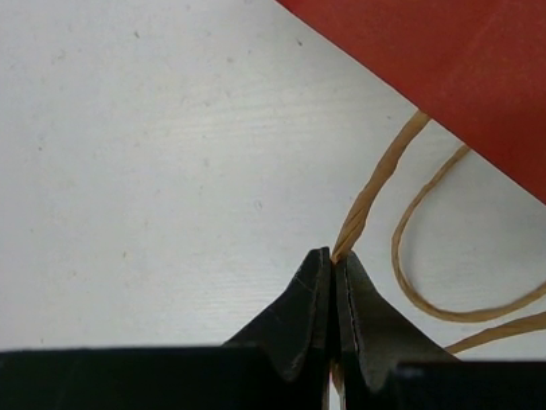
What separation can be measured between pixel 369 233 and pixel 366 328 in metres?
0.200

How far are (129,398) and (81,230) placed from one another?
1.157 feet

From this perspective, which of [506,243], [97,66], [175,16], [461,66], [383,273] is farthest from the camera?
[97,66]

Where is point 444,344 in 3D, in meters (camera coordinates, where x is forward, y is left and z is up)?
(0.276, -0.091, -0.074)

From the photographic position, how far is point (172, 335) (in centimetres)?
34.8

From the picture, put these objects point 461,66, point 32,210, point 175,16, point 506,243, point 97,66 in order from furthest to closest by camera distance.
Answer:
point 32,210 > point 97,66 > point 175,16 > point 506,243 > point 461,66

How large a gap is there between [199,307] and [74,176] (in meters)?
0.121

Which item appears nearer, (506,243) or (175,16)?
(506,243)

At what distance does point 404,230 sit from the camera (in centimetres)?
27.6

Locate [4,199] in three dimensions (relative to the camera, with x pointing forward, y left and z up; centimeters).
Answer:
(39.2, 18.6, 0.4)

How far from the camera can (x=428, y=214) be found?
270mm

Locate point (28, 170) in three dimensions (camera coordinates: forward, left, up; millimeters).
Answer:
(379, 165, 24)

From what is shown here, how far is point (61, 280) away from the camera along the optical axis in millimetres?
380

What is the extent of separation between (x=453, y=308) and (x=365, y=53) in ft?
0.548

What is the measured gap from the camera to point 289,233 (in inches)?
11.98

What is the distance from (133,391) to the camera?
3.4 centimetres

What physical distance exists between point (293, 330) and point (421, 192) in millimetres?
197

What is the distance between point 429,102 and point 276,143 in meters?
0.157

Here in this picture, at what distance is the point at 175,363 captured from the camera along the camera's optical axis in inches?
1.39

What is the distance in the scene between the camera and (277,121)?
0.298 meters

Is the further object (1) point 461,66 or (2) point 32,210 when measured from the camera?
(2) point 32,210

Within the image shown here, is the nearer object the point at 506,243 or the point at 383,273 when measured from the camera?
the point at 506,243

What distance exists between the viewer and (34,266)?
1.275ft
